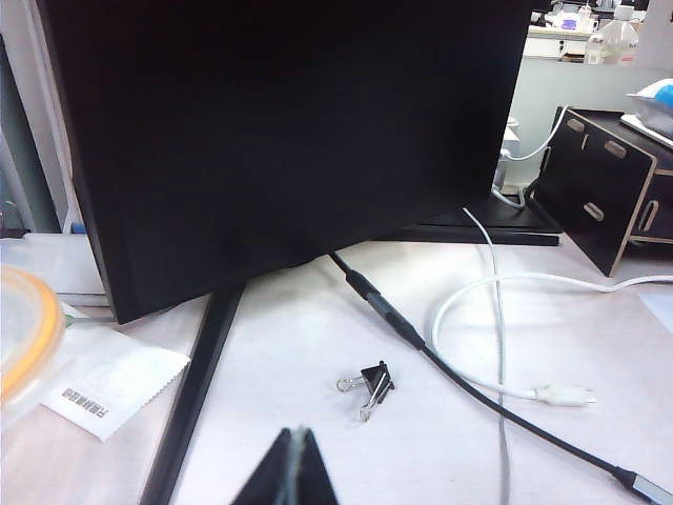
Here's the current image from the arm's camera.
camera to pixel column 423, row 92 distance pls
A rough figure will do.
approx. 36 cm

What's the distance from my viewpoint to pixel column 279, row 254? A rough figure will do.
approx. 35 cm

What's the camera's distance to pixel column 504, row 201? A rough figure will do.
approx. 59 cm

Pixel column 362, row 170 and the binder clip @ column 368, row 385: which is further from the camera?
pixel column 362, row 170

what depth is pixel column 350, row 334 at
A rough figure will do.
approx. 37 cm

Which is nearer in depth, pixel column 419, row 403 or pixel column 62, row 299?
pixel column 419, row 403

